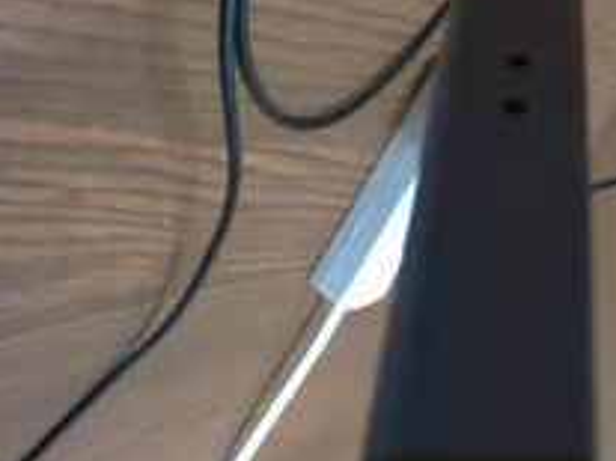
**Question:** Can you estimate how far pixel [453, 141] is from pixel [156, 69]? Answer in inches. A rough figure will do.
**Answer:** 10 inches

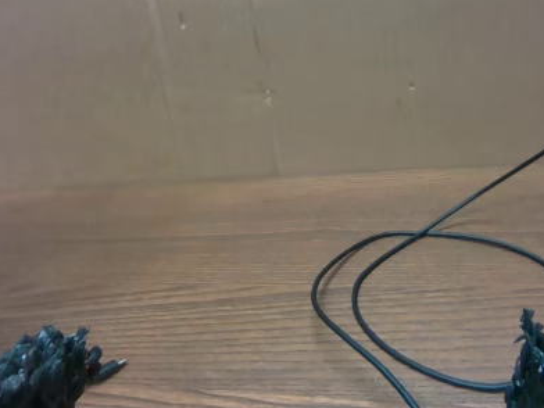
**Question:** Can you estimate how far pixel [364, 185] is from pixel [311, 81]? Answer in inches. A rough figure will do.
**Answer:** 6 inches

